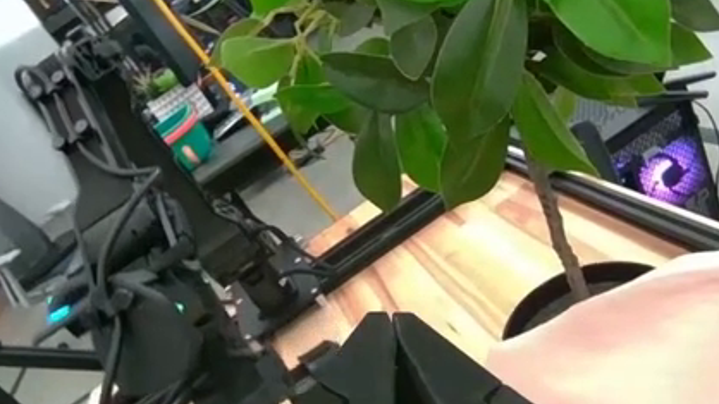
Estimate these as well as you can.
Q: From the camera, how far is the surface at (21, 387)?
A: 304 centimeters
Q: how far away is the surface at (136, 279) from the camera in this shot
A: 35 centimeters
Q: Relative to the surface at (628, 83), how far back does the surface at (14, 131) sit?
A: 410 centimeters
Q: How far does the camera sit from the surface at (207, 93)?
A: 123 centimeters
Q: distance from camera to the surface at (193, 104)?
A: 120 centimeters
